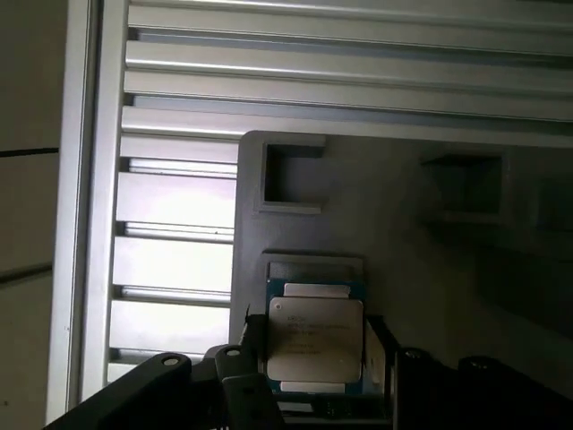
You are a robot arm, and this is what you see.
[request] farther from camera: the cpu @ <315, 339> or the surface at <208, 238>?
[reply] surface at <208, 238>
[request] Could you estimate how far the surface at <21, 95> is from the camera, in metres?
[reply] 1.038
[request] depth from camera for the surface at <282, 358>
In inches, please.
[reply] 6.2
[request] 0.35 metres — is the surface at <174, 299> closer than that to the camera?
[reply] yes
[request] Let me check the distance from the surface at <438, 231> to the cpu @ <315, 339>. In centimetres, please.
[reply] 10.5
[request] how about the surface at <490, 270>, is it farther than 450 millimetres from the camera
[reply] no
